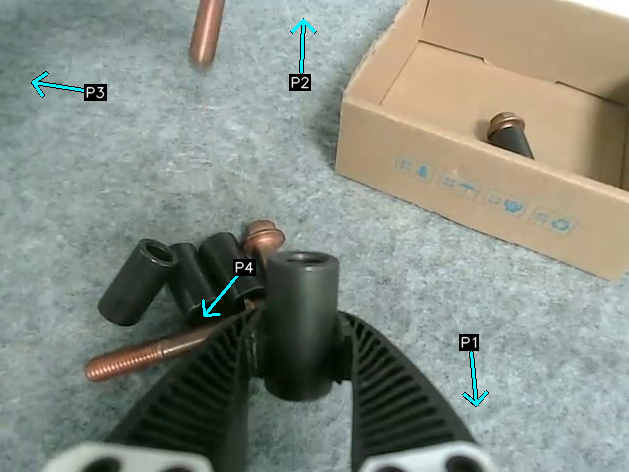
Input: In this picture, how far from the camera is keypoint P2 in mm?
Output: 330
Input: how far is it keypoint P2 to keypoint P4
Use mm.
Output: 244
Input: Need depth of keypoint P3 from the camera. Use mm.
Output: 270
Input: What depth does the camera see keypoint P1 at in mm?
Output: 177
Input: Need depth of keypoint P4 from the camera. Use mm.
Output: 183
